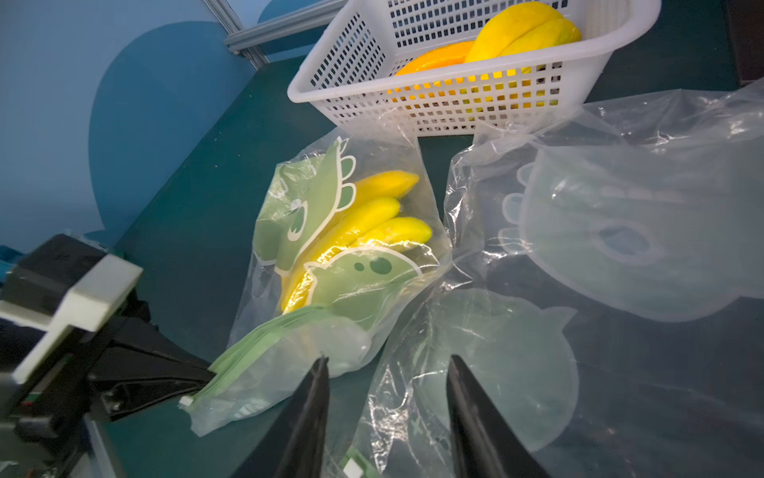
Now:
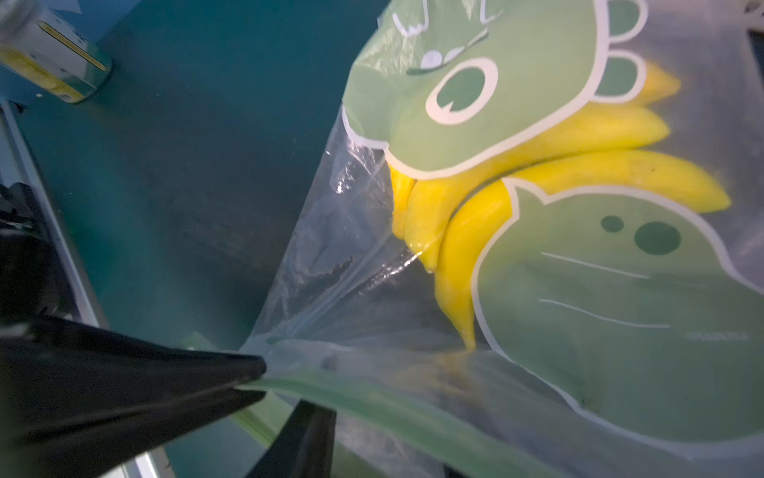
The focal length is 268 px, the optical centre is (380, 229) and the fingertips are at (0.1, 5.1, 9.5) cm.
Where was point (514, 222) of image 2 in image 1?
[315, 283]
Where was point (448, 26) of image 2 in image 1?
[299, 184]
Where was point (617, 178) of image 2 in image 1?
[360, 244]
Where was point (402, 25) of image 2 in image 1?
[274, 194]
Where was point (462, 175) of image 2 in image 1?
[294, 265]
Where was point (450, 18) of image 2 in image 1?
[299, 180]
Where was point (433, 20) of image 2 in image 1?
[290, 185]
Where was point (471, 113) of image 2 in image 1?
[301, 232]
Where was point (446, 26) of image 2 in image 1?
[299, 185]
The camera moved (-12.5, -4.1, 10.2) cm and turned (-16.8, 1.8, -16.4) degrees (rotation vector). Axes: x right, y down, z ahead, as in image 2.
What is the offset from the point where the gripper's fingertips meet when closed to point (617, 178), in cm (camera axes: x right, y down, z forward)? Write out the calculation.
Match in image 1: (360, 244)
Lens distortion: small
Corrected for the turn = (360, 244) rotated by (16.8, -1.8, 16.4) degrees = (359, 157)
Parallax in x = 359 - 617 = -258 px
Pixels from centre = 359 - 380 = -21 px
Depth = (focal length * move right - pixels from centre * move ahead) / parallax = (268 * (-12.5) - (-21) * 10.2) / (-258) = (-3350 - (-214.2)) / (-258) = -3135.8 / (-258) = 12.2 cm
Right of the camera = (x - centre x) * depth / focal length = (617 - 380) * 12.2 / 268 = 10.8 cm
Down from the camera = (y - centre y) * depth / focal length = (178 - 229) * 12.2 / 268 = -2.3 cm
From the fingertips = (right, down, depth) - fingertips = (10.8, -2.3, 12.2) - (0.1, 5.1, 9.5) = (10.7, -7.4, 2.7) cm
Between the fingers? no
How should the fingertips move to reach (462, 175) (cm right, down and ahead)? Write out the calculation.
Match in image 1: (294, 265)
Lens distortion: small
Corrected for the turn = (294, 265) rotated by (16.8, -1.8, 16.4) degrees = (288, 159)
Parallax in x = 288 - 462 = -174 px
Pixels from centre = 288 - 380 = -92 px
Depth = (focal length * move right - pixels from centre * move ahead) / parallax = (268 * (-12.5) - (-92) * 10.2) / (-174) = (-3350 - (-938.4)) / (-174) = -2411.6 / (-174) = 13.9 cm
Right of the camera ~ 4.3 cm
Down from the camera ~ -2.6 cm
From the fingertips = (right, down, depth) - fingertips = (4.3, -2.6, 13.9) - (0.1, 5.1, 9.5) = (4.2, -7.7, 4.4) cm
Between the fingers? no
